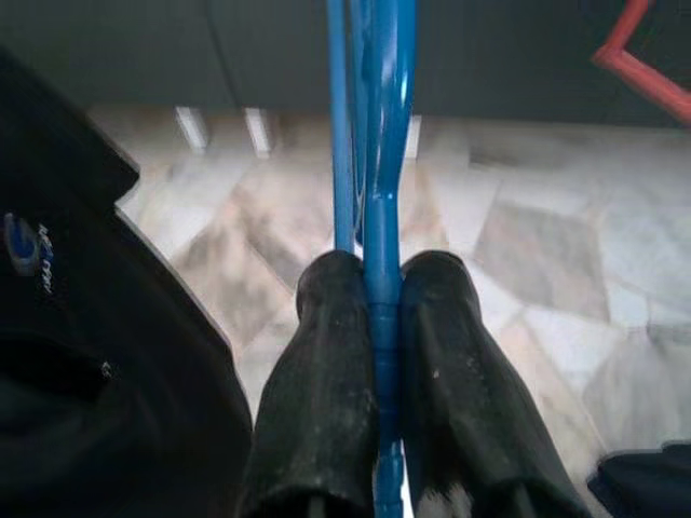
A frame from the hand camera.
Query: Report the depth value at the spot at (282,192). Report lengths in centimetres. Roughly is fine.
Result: That's 106 centimetres.
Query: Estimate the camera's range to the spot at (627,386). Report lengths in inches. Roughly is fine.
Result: About 30 inches from the camera.
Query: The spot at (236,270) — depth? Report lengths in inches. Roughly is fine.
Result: 38 inches.
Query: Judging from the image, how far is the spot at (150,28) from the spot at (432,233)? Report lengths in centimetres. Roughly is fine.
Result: I'd say 70 centimetres.
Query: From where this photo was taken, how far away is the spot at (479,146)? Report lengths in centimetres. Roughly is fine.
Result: It's 109 centimetres away.
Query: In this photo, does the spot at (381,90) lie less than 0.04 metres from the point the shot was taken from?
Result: No.
